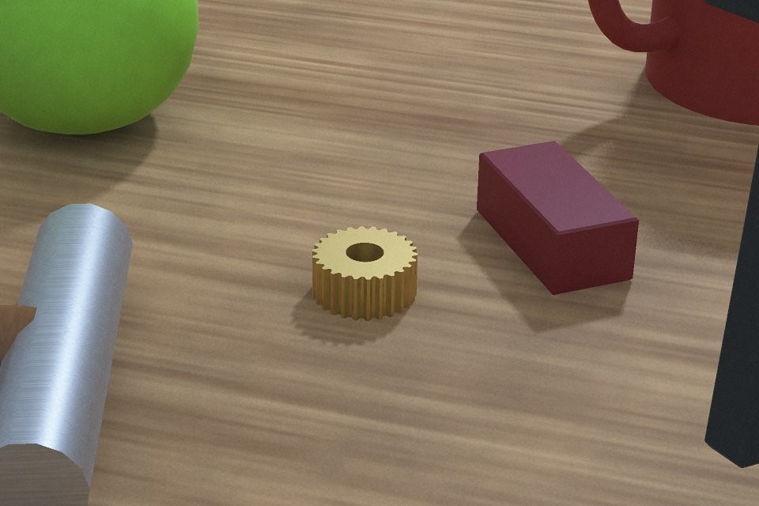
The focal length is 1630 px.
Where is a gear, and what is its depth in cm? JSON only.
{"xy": [364, 273], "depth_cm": 44.7}
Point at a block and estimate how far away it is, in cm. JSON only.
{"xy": [556, 217], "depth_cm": 46.1}
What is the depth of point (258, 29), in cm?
63.0
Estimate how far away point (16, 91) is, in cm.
51.4
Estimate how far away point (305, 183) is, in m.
0.521
